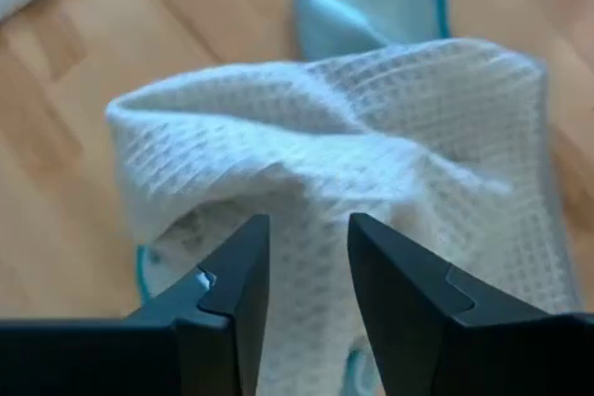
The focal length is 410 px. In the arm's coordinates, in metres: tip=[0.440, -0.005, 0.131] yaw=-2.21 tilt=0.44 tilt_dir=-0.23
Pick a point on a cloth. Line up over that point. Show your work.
Cloth: pixel (418, 115)
Where the gripper would land: (327, 230)
Gap right in the image ≈ 0.038 m
Gap up in the image ≈ 0.047 m
Image right, in the arm's axes = (cos(yaw), sin(yaw)) = (cos(-2.21), sin(-2.21)) = (-0.597, -0.803)
Image up, in the arm's axes = (-sin(yaw), cos(yaw)) = (0.803, -0.597)
Move = gap right × image right + gap up × image up = 0.038 × (-0.597, -0.803) + 0.047 × (0.803, -0.597) = (0.015, -0.059) m
New position = tip + move = (0.440, -0.005) + (0.015, -0.059) = (0.455, -0.064) m
Distance to move = √(0.015² + (-0.059)²) = 0.061 m
Lined up to begin with (within 0.02 m)? 0.061 ≥ 0.02, so no
